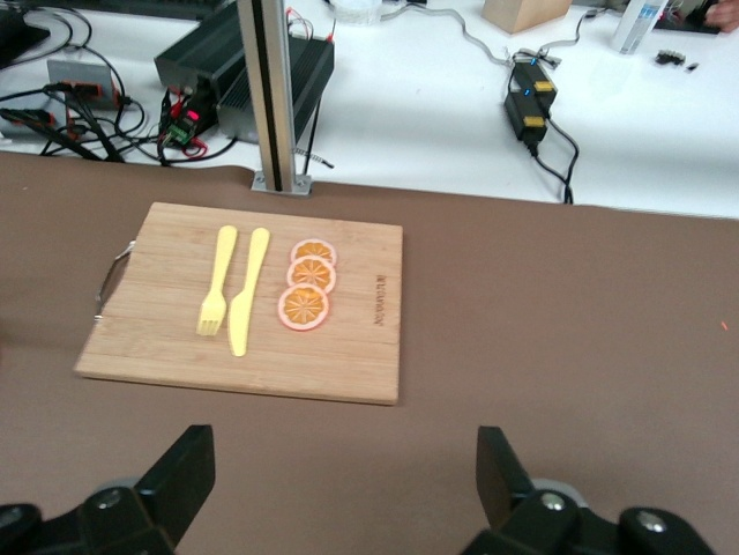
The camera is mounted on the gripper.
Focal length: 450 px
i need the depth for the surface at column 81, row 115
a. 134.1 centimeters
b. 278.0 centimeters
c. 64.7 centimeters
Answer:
c
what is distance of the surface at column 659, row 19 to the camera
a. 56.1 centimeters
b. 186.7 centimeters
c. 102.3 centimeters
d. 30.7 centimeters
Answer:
c
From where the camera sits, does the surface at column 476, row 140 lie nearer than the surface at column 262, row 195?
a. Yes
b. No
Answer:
b
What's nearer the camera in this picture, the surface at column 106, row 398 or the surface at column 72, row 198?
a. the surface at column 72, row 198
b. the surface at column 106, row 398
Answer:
b
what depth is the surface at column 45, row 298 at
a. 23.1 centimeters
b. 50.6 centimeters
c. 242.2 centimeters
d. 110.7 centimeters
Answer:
b
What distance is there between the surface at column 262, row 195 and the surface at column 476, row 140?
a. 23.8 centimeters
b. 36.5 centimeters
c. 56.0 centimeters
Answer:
b
